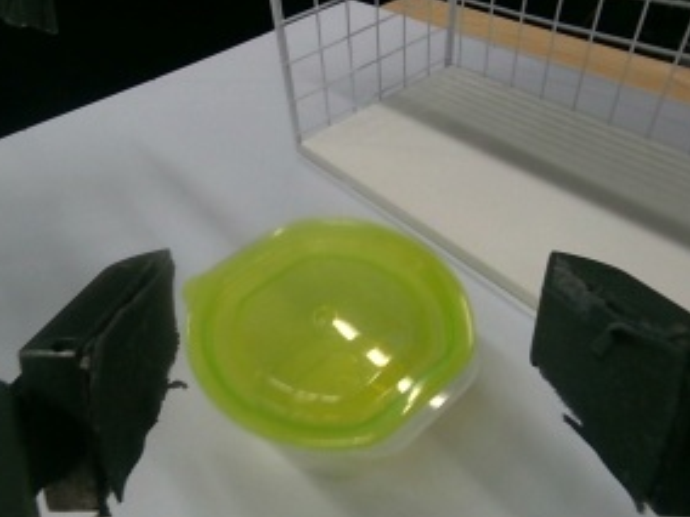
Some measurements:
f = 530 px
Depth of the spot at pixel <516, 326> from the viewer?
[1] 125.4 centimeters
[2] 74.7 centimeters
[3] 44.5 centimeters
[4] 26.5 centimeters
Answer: 4
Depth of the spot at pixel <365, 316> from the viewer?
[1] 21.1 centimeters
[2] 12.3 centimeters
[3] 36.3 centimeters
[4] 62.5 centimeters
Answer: 1
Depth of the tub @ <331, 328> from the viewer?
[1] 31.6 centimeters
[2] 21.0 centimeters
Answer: 2
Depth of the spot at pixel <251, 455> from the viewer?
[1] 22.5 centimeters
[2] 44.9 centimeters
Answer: 1
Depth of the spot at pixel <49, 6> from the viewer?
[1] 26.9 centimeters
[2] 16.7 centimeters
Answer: 2
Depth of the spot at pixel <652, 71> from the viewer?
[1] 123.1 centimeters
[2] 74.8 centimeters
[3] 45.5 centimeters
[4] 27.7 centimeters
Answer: 3
